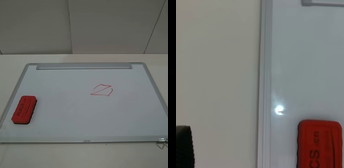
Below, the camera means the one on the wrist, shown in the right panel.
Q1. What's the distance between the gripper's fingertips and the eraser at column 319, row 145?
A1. Roughly 25.1 centimetres.

